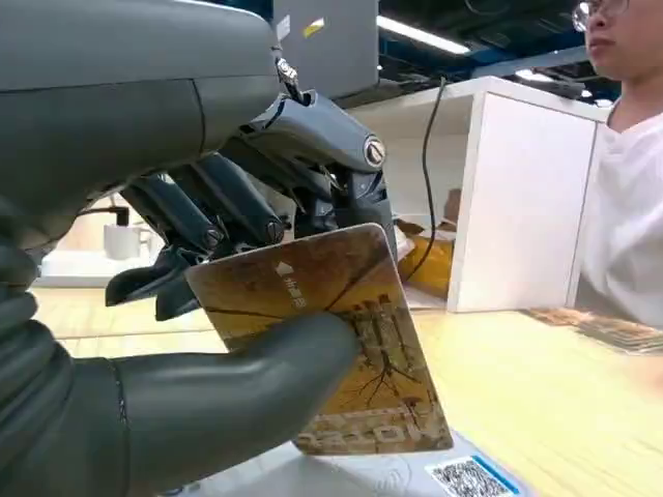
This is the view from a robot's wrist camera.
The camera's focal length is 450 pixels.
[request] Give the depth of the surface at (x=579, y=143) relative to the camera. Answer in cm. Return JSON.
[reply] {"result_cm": 50.0}
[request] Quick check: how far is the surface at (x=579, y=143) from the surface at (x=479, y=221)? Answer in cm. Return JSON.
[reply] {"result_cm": 16.7}
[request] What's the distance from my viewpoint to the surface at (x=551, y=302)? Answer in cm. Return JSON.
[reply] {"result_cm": 52.1}
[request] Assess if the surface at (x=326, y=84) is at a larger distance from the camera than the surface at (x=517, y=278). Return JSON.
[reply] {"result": true}
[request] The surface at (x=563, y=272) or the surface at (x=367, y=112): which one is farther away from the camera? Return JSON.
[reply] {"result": "surface at (x=367, y=112)"}
